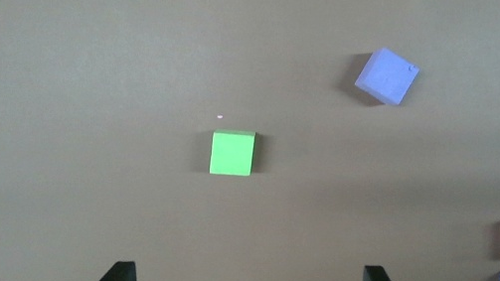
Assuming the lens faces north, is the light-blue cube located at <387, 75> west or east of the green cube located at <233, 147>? East
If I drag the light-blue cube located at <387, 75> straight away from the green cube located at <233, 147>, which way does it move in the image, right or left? Right
